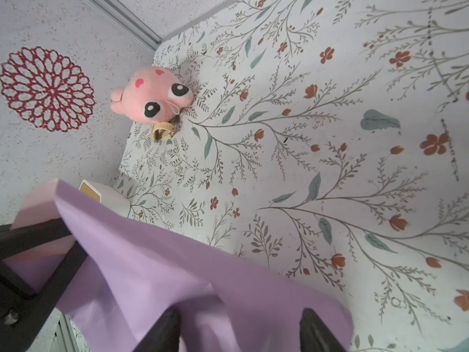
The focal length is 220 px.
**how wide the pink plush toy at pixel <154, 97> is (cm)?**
It's about 10.7 cm across.

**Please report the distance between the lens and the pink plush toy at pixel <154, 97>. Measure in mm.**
Roughly 376 mm from the viewpoint.

